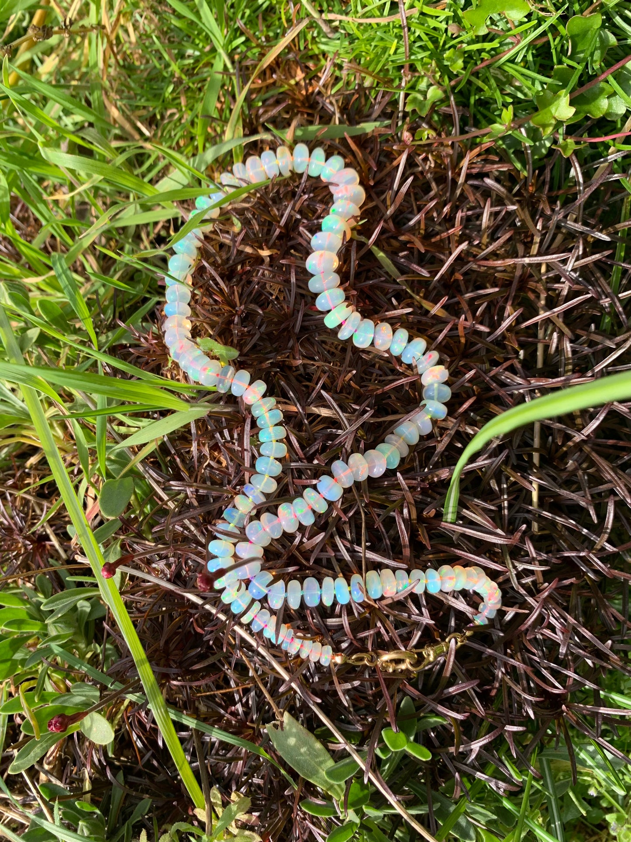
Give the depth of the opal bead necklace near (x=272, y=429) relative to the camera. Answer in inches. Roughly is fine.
9 in

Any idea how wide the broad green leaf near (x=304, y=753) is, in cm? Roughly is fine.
1 cm

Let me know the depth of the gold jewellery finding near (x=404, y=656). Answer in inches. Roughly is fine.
8 in

